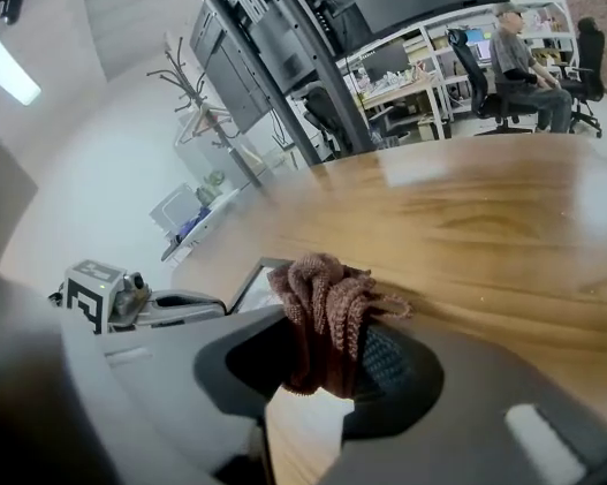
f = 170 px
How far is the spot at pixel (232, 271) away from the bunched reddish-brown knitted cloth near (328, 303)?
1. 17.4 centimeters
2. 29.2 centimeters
2. 29.2 centimeters
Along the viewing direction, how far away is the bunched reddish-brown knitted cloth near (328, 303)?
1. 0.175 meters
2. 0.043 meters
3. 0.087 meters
3. 0.087 meters
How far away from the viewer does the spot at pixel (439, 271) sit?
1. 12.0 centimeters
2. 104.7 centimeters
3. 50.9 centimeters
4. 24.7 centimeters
1. 12.0 centimeters
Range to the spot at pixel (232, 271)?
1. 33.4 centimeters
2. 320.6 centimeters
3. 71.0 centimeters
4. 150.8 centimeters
1. 33.4 centimeters
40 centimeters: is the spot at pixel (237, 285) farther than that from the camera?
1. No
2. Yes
1. No
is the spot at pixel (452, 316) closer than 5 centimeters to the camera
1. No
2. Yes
1. No
